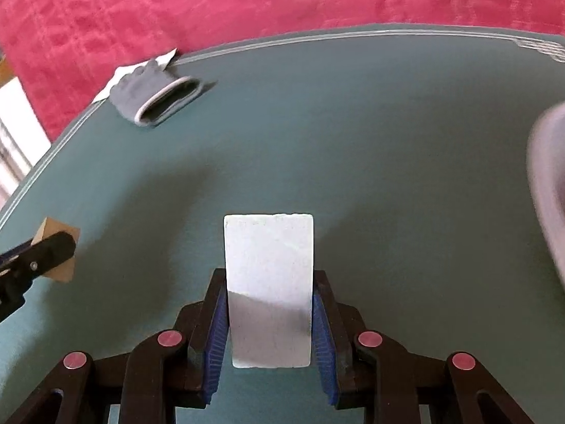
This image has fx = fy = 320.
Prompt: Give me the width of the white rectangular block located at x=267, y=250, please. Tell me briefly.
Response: About 2.8cm across.

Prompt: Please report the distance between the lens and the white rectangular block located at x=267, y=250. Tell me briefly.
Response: Somewhere near 10.4cm.

